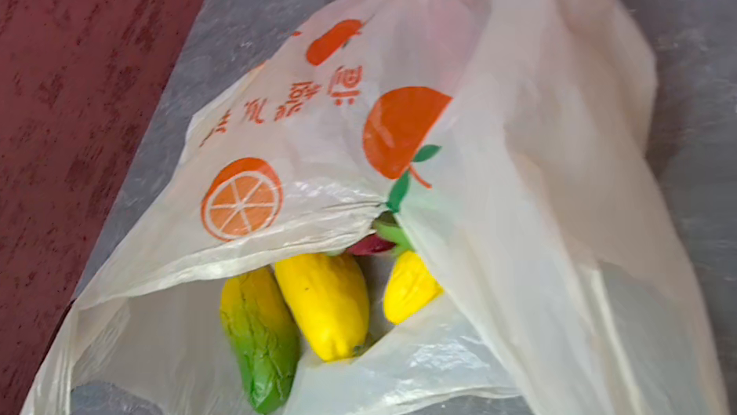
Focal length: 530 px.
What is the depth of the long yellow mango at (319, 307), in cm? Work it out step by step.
True size: about 5.2 cm
Opposite edges: (293, 316), (366, 292)
Size in pixels = sqrt((366 - 293)^2 + (316 - 292)^2) = 77 px
Distance from the camera = focal length * true size / size in pixels = 530 * 5.2 / 77 = 35.8 cm
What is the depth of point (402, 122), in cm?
29.5
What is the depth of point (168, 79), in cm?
72.8
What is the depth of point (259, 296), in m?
0.403
